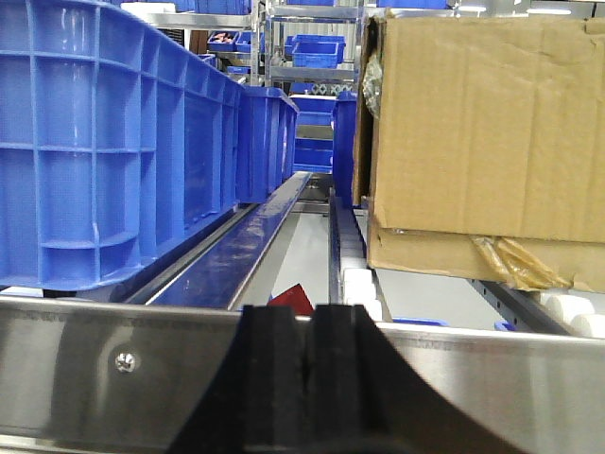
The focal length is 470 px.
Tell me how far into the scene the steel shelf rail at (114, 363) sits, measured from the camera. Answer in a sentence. The steel shelf rail at (114, 363) is at a depth of 0.186 m.
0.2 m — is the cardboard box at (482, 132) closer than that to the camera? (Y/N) N
